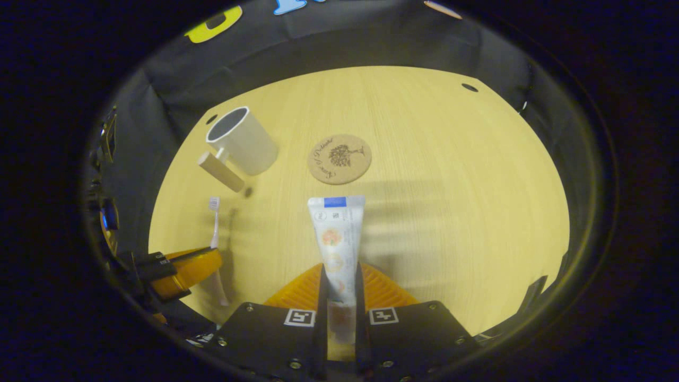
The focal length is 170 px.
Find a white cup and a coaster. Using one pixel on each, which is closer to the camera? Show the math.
White cup: pixel (239, 138), depth ≈ 18.2 cm
Coaster: pixel (340, 157), depth ≈ 24.1 cm
Compare the depths: 18.2 < 24.1
Closer to the camera: white cup
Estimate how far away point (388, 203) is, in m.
0.20
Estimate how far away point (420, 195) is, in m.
0.20
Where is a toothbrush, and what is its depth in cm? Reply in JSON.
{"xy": [218, 284], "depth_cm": 14.8}
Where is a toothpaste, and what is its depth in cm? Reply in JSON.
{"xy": [336, 213], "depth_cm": 11.0}
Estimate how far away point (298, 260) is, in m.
0.19
